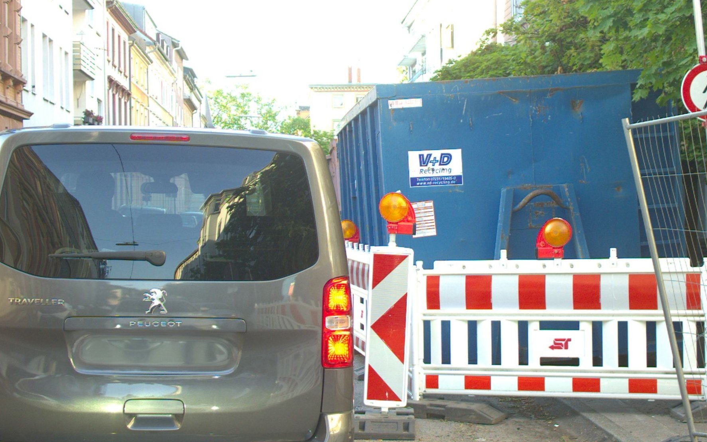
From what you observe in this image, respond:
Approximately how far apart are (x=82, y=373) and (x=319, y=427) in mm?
1045

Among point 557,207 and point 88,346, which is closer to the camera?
point 88,346

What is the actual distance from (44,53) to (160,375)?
119 feet

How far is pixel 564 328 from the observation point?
37.7ft

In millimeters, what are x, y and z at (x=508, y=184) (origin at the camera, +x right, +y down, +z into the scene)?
(1283, -304, 11321)

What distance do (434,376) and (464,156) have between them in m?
2.14

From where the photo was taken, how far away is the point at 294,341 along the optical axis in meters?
5.93

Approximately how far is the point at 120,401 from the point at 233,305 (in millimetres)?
636

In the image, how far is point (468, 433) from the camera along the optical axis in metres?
9.56

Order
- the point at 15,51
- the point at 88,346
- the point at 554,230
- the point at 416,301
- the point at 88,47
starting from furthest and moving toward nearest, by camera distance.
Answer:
the point at 88,47 → the point at 15,51 → the point at 554,230 → the point at 416,301 → the point at 88,346

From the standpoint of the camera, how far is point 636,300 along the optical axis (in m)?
9.60

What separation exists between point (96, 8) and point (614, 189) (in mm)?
44312

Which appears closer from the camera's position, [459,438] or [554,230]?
[459,438]

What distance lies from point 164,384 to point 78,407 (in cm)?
37

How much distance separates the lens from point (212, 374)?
5847 mm

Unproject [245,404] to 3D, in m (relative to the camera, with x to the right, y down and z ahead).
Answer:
(-0.47, 0.79, 5.91)

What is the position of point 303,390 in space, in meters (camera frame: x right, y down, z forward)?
(-0.22, 0.73, 5.93)

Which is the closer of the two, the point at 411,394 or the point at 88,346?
the point at 88,346

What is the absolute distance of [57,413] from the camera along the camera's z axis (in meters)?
5.78

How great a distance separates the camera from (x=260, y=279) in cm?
592

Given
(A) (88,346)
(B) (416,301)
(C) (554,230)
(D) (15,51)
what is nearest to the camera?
(A) (88,346)

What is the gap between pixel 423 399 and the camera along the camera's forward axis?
969cm

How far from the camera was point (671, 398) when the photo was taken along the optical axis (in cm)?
946
